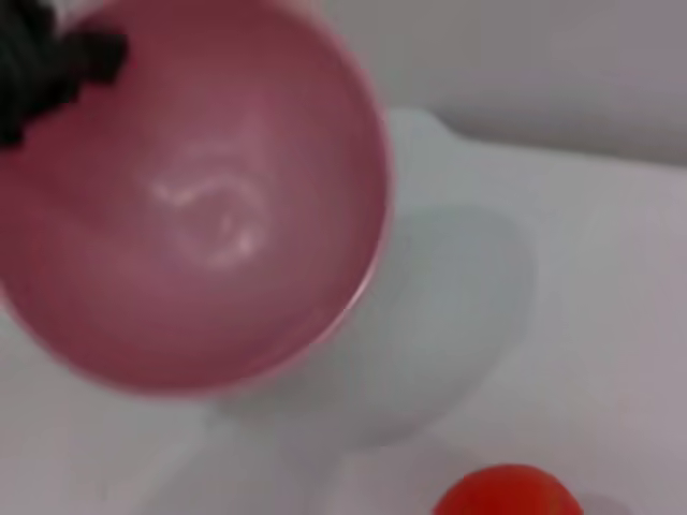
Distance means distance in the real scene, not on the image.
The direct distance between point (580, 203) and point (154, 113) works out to 0.235 m.
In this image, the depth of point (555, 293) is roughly 0.338 m.
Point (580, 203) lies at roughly 0.372 m from the camera.
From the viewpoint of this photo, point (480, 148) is 0.432 m away.
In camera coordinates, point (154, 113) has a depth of 0.288 m.
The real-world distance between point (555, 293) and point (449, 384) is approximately 0.074 m.
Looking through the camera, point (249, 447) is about 0.334 m away.
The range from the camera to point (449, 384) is 0.322 m.
